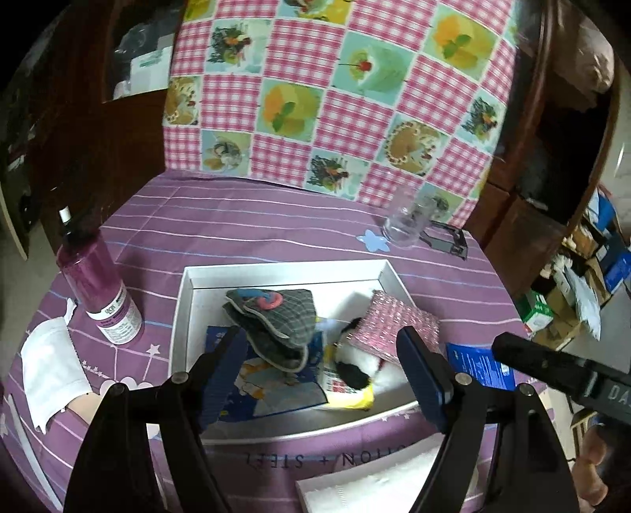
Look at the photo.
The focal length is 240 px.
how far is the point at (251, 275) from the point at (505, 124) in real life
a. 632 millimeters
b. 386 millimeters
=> a
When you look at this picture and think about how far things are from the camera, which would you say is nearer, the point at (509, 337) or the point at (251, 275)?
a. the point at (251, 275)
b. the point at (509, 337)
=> b
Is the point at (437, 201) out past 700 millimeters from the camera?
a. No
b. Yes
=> a
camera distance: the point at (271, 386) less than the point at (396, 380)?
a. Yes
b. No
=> a
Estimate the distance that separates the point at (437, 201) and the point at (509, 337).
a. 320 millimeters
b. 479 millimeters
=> b
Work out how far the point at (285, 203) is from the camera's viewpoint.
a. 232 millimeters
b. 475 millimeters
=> b
